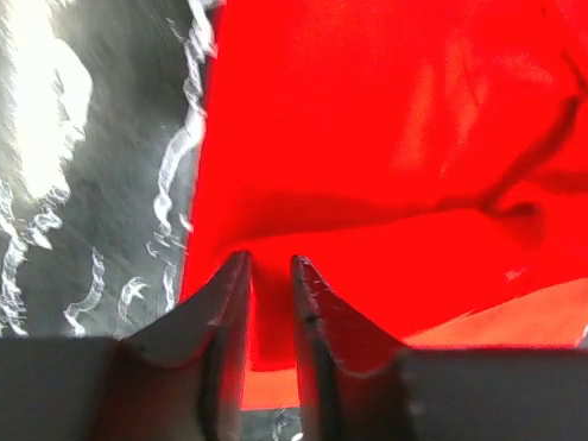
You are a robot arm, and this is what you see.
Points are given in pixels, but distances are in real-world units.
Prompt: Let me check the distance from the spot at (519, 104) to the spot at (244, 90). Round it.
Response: ~4 inches.

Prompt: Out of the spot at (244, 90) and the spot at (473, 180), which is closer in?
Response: The spot at (244, 90).

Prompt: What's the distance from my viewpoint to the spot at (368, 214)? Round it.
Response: ~8 inches.

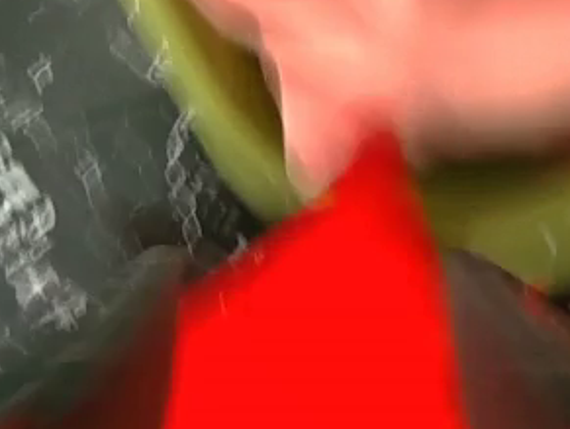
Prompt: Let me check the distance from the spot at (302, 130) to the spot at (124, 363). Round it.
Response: ~4 inches.

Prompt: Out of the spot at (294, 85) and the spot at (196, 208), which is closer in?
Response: The spot at (294, 85).

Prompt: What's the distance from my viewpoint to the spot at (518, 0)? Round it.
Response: ~7 inches.

